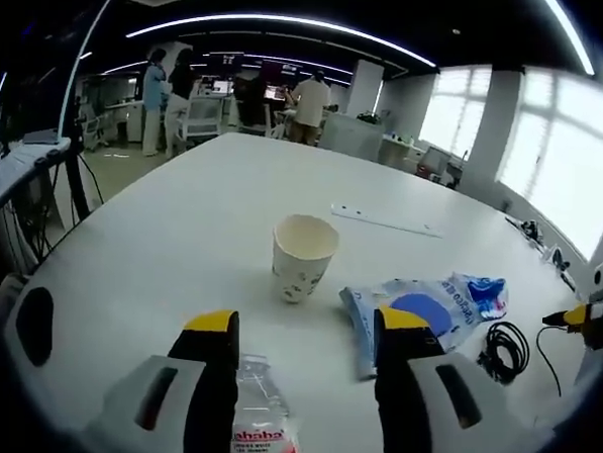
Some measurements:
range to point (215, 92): 2759 millimetres
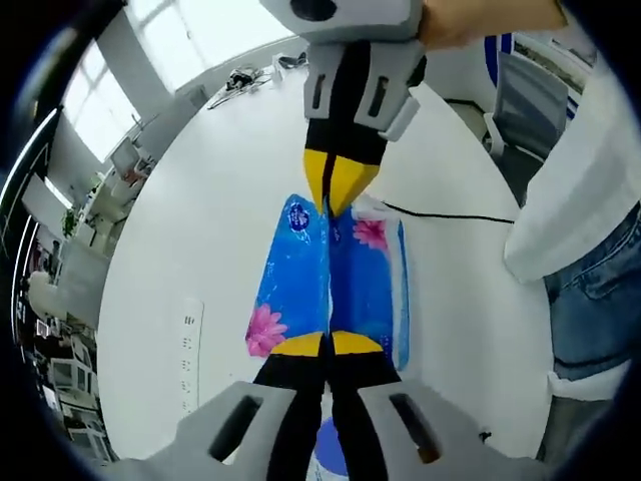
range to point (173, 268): 358 millimetres
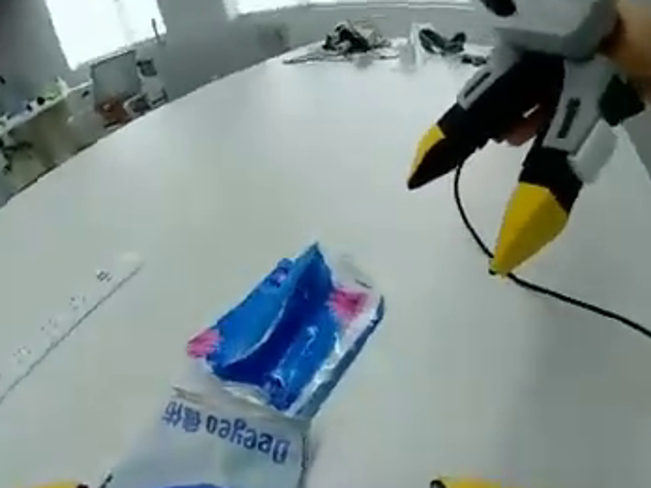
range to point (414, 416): 230 millimetres
